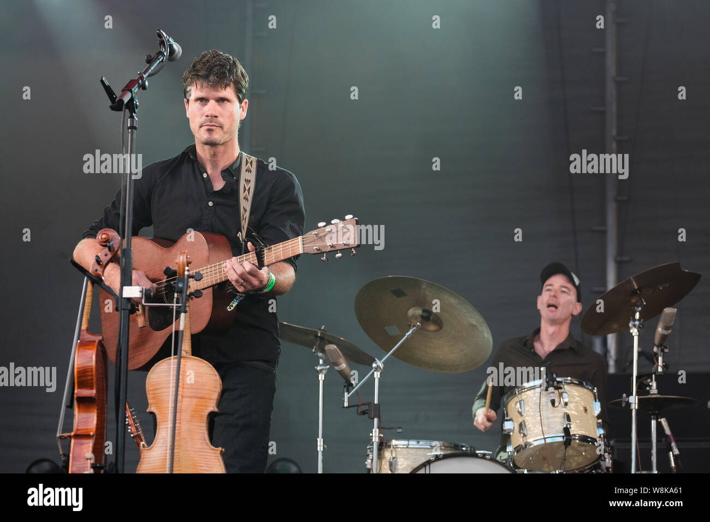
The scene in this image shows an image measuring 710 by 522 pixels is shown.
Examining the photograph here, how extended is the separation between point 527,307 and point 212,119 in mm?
3696

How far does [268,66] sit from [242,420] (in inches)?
164

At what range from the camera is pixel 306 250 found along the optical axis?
4160 millimetres

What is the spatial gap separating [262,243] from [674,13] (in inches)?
189

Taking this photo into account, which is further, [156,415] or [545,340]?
[545,340]

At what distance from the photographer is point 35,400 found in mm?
6805

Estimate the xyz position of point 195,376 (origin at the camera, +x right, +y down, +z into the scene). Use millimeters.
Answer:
(-720, 520, 3717)

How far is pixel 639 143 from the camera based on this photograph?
7109 millimetres

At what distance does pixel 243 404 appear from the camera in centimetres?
398

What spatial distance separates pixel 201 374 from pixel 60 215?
380 centimetres

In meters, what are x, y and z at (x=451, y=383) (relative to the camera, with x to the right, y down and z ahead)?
(0.84, 1.05, 7.12)

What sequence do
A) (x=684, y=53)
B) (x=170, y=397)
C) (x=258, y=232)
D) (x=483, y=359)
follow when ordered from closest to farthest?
(x=170, y=397)
(x=258, y=232)
(x=483, y=359)
(x=684, y=53)

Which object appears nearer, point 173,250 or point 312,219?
point 173,250

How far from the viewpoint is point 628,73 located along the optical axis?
7.12 m

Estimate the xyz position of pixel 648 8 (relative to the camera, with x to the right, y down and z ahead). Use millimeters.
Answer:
(2523, -2171, 7090)

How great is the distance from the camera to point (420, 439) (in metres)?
7.05

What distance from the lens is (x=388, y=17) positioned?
23.9ft

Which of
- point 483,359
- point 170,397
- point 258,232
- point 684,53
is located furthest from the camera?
point 684,53

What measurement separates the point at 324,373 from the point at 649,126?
142 inches

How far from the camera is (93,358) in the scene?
378 cm

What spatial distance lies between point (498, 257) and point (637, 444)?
2.06 meters

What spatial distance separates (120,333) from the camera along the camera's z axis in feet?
11.3

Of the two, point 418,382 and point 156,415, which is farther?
point 418,382
